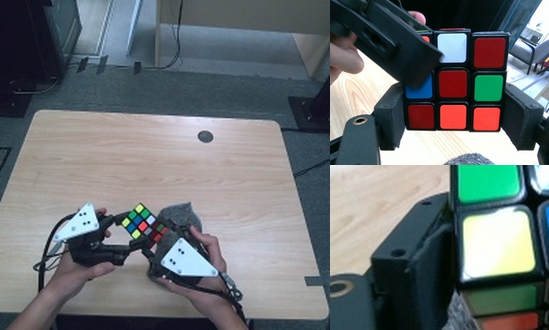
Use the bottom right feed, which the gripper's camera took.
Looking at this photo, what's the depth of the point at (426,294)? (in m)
Roughly 0.079 m.
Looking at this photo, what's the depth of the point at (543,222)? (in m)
Roughly 0.075 m.
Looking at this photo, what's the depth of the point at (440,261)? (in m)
Roughly 0.085 m.
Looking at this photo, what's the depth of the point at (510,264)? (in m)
Roughly 0.073 m.
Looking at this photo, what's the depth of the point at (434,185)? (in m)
Roughly 0.417 m.
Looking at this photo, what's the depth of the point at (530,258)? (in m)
Roughly 0.073 m.
